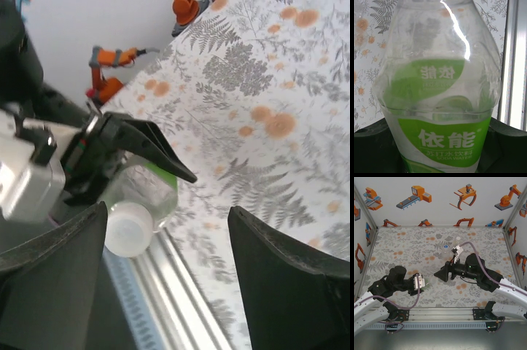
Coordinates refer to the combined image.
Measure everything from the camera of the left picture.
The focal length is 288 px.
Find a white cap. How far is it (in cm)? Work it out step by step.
Pixel: (127, 228)
Opposite edges: (126, 257), (133, 202)
Size in pixels = √((133 − 126)² + (257 − 202)²) = 55 px
Actual size ≈ 3.7 cm
Distance = focal length × actual size / size in pixels = 288 × 3.7 / 55 = 19.4 cm
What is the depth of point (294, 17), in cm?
53.0
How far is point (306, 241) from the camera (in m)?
0.381
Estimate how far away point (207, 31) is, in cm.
63.3
